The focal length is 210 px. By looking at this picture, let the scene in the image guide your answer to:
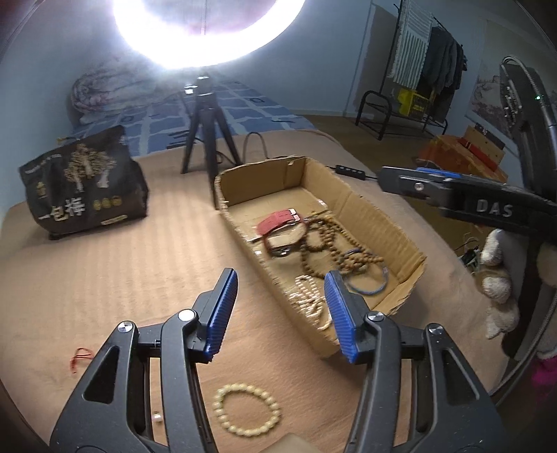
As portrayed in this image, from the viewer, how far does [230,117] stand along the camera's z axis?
2.163 feet

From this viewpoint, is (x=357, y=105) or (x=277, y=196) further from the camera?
(x=357, y=105)

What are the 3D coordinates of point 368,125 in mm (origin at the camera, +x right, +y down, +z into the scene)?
(833, -880, 1748)

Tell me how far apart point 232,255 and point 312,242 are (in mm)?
109

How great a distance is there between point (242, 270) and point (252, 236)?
52 mm

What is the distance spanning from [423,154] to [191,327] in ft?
5.792

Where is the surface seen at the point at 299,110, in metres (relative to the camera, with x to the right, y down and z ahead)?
(0.179, -0.971, 1.720)

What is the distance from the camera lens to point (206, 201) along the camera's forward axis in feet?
1.103

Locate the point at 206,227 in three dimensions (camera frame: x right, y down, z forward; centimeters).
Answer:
(-10.3, 1.1, 29.6)

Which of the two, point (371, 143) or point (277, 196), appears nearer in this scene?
point (277, 196)

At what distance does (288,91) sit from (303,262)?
1701 millimetres

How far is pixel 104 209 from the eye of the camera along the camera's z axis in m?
0.244

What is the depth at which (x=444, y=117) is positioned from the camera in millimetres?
1665

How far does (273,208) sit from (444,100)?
2510 mm

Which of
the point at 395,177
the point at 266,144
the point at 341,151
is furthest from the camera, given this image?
the point at 341,151

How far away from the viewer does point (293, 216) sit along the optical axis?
248 millimetres

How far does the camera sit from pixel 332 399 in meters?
0.154

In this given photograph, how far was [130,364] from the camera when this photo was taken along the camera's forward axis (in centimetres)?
4.6

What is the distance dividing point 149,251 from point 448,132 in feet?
10.949

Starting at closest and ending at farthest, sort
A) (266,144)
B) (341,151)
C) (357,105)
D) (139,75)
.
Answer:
(266,144) < (341,151) < (139,75) < (357,105)

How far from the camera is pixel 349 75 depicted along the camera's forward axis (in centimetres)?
161.0

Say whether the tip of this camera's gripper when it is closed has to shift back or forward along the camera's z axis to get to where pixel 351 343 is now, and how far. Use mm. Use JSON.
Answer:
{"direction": "back", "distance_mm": 63}

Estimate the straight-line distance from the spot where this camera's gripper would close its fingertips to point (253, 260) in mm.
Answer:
106

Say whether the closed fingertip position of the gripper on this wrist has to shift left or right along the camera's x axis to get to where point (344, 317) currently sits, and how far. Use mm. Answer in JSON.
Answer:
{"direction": "right", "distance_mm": 27}

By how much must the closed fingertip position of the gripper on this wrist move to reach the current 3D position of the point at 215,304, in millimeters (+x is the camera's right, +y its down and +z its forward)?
(-27, 2, -46)

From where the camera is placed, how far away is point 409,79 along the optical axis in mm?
1387
